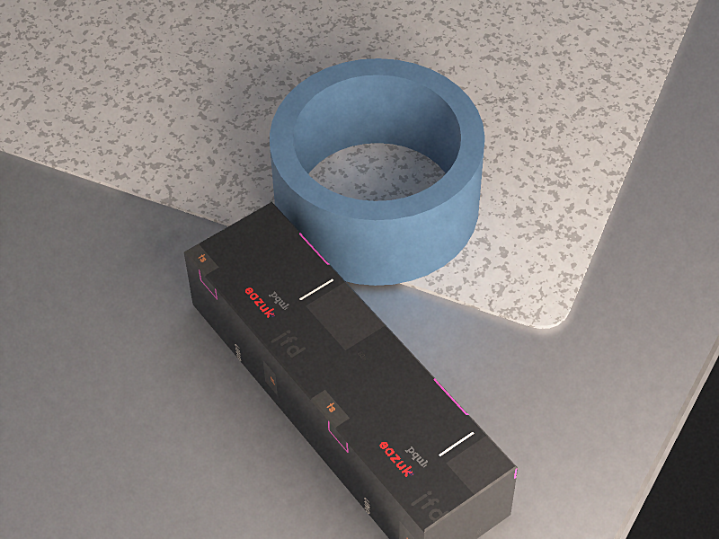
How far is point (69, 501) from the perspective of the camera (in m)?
0.628

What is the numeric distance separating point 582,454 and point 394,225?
127 mm

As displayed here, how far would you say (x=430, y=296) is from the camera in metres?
0.689

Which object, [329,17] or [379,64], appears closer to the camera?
[379,64]

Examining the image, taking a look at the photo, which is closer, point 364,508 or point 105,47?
point 364,508

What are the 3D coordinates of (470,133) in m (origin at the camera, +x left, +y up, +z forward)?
(-0.050, 0.062, 0.680)

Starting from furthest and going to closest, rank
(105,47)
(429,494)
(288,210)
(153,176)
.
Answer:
(105,47) > (153,176) > (288,210) > (429,494)

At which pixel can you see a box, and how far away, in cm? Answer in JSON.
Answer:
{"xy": [349, 383], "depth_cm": 61.2}

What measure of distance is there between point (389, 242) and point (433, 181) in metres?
0.073

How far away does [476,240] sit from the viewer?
0.705m

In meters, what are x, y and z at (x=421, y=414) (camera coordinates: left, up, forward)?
(-0.025, -0.058, 0.603)

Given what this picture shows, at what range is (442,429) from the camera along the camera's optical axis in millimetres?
599

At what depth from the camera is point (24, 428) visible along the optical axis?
0.649 meters

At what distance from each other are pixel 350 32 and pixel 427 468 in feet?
0.934

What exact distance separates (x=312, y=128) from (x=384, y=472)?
193 millimetres

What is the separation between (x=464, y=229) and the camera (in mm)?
690

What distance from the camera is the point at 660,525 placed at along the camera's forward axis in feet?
4.853

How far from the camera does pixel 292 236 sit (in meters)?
0.658
